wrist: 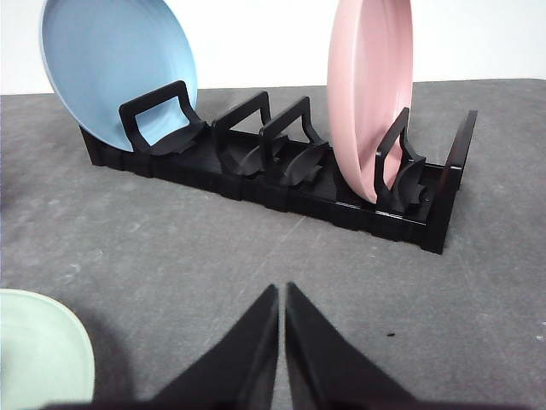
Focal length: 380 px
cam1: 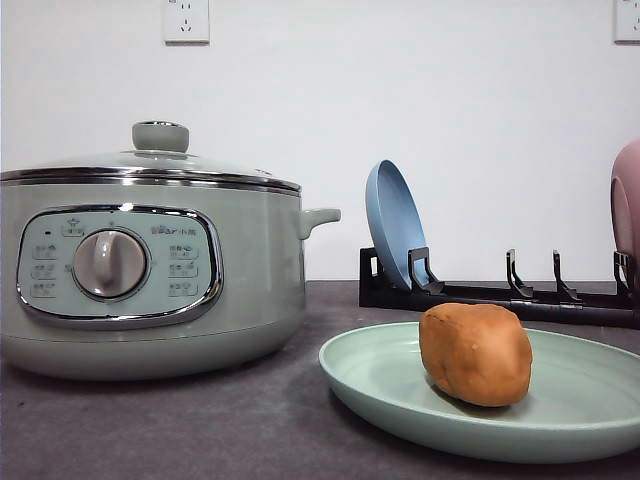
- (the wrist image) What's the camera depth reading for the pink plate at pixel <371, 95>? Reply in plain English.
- It's 14.7 inches away.
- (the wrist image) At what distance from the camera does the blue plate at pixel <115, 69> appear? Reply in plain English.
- Close to 17.5 inches.
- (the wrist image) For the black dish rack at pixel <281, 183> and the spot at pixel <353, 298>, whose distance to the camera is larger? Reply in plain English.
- It's the black dish rack at pixel <281, 183>.
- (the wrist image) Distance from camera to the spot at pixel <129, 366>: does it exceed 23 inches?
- no
